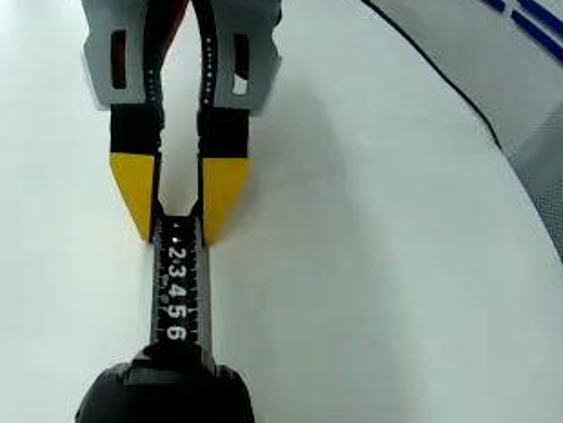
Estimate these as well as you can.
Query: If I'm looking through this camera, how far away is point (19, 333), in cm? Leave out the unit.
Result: 14.2
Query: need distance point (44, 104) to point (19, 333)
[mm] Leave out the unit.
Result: 200
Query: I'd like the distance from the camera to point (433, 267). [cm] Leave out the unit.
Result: 21.7
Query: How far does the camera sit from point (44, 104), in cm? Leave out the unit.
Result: 26.0
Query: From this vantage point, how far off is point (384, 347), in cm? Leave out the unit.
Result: 17.8
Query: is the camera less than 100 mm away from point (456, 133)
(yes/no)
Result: no
